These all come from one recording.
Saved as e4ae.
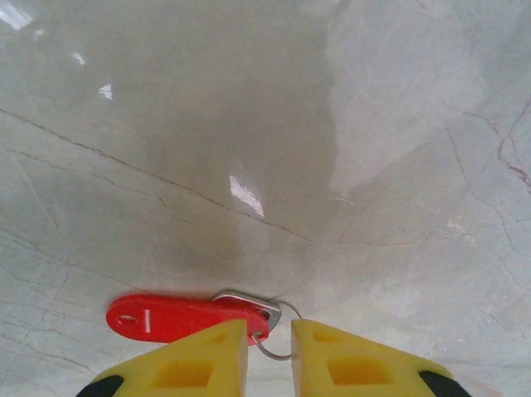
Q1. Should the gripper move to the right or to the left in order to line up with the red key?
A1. Left.

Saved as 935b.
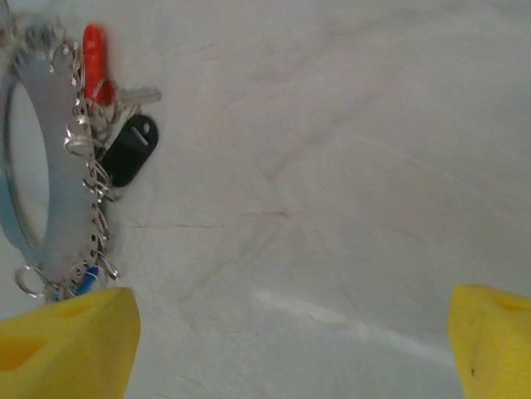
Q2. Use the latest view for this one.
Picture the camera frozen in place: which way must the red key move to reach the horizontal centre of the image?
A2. Right.

